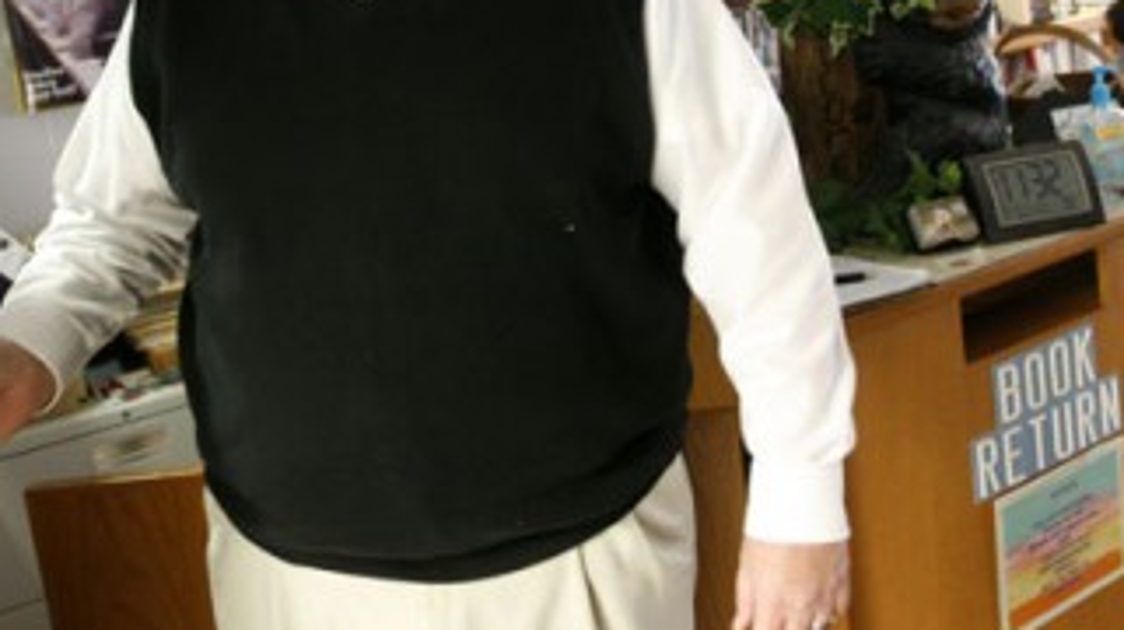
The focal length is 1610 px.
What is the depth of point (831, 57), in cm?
208.8
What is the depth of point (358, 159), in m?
1.486
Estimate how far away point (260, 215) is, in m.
1.508
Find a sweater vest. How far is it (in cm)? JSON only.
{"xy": [418, 222], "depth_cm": 147.8}
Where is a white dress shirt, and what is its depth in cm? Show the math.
Location: (691, 169)
Edge pixels: (75, 134), (824, 260)
Size in pixels = √((824 - 75)² + (260 - 134)²) = 760 px
Actual size ≈ 73.5 cm
Distance from the camera = focal length × actual size / size in pixels = 1610 × 73.5 / 760 = 155.7 cm
